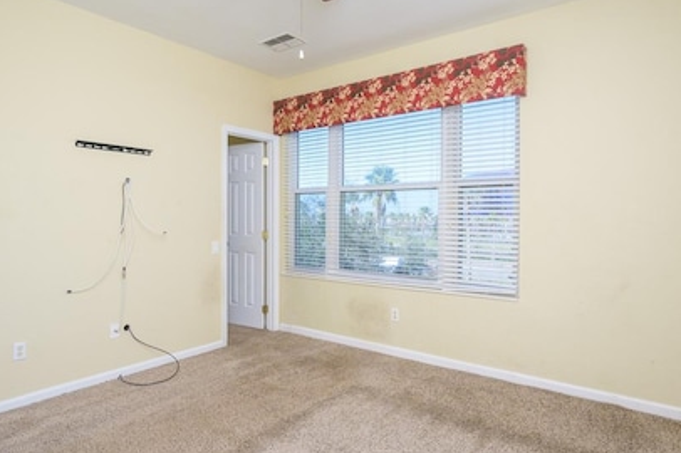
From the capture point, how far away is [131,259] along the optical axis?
350 cm

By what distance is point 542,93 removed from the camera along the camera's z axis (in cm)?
318

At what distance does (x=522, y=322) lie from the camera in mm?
3298

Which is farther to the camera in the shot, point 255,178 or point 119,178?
point 255,178

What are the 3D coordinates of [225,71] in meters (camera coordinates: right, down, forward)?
(-1.13, -1.52, 4.19)

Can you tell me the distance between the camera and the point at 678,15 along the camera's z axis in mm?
2693

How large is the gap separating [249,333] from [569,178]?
11.2 ft

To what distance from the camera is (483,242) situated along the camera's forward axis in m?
3.51

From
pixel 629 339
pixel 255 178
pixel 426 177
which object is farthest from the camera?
pixel 255 178

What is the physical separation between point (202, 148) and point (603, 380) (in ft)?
12.1

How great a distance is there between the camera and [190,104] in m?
3.90

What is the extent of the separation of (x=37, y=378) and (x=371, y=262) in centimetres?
276

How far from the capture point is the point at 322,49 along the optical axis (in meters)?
3.91

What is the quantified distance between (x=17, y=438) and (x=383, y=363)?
8.35 ft

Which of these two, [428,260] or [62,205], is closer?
[62,205]

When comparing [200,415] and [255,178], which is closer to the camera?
[200,415]

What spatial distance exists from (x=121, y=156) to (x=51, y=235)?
788 mm

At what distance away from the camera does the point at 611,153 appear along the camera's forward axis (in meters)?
2.93

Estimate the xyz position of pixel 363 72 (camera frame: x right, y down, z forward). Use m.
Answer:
(0.21, -1.47, 4.12)

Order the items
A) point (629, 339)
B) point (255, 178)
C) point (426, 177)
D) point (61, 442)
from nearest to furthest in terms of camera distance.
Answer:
1. point (61, 442)
2. point (629, 339)
3. point (426, 177)
4. point (255, 178)

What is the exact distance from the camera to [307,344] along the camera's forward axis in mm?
4276

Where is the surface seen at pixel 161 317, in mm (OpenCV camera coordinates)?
(-1544, 780, 3726)

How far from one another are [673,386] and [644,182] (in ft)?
4.21
